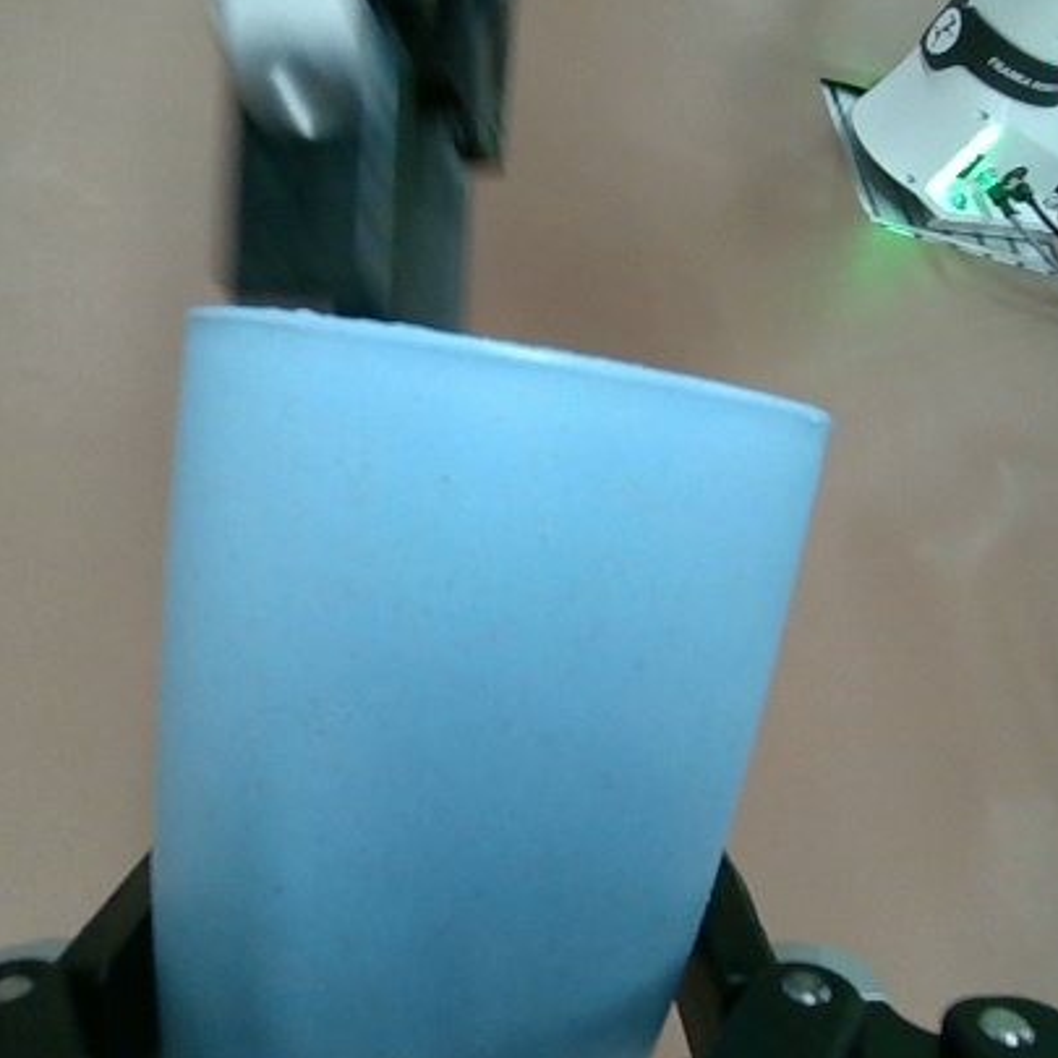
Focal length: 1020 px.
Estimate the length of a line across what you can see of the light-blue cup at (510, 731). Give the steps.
Physical size ≈ 6.4 cm
Endpoints: (160, 698), (748, 754)
Apparent size = sqrt((748 - 160)^2 + (754 - 698)^2) = 591 px
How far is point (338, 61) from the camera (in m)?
0.162
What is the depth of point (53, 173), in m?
0.582
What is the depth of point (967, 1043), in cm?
10.0
